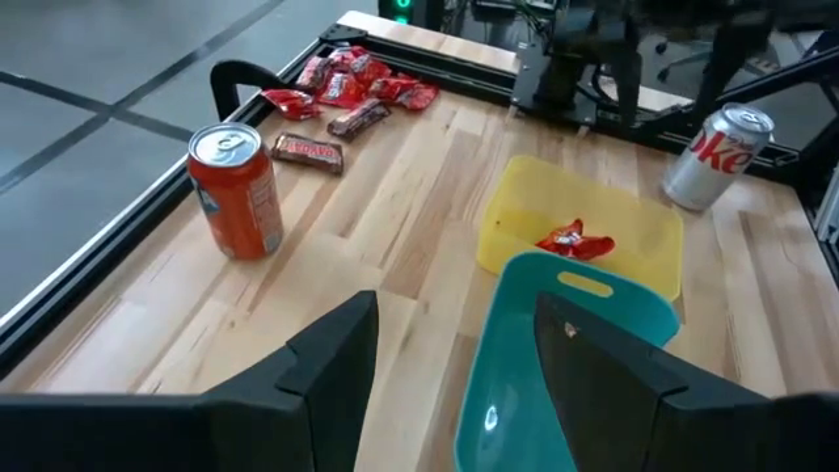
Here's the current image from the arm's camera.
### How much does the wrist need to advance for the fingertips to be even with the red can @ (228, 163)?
23.2 cm

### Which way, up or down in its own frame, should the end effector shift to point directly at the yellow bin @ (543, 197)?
down

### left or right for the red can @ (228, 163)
left

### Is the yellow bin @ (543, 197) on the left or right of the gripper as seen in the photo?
right

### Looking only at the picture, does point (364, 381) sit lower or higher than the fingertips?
lower

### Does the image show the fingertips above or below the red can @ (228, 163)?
below

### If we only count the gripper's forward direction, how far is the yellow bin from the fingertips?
37.7 cm

